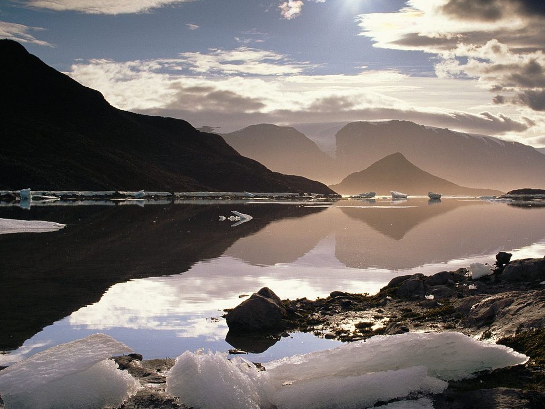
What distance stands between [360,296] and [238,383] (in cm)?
886

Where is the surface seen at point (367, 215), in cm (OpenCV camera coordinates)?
(1190, 140, 6339)

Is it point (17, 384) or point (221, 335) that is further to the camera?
point (221, 335)

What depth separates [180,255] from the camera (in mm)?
25370

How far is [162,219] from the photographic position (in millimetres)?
50421

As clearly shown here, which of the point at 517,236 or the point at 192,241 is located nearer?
the point at 192,241

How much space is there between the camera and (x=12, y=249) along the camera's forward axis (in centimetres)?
2628

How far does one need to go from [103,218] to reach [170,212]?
13.8 m

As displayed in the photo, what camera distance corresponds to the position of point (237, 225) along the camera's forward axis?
44.6 metres

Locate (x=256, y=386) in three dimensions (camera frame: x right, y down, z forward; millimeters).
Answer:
(-230, 2748, 7858)

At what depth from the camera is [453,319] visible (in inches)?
503

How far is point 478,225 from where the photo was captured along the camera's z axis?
1892 inches

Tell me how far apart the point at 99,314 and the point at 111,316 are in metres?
0.48

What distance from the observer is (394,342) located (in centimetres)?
879

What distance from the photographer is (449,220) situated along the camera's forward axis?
54.7 meters

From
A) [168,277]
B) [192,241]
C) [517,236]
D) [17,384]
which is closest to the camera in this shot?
[17,384]

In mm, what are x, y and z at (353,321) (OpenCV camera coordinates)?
(2163, 3086, 13593)

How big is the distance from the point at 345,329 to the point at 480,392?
5406 mm

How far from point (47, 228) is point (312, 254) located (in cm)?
2040

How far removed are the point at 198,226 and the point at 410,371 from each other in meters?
36.1

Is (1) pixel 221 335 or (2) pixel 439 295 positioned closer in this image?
(1) pixel 221 335

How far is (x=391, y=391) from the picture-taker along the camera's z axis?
24.9 feet

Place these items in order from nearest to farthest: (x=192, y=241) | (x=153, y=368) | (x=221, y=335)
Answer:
(x=153, y=368), (x=221, y=335), (x=192, y=241)
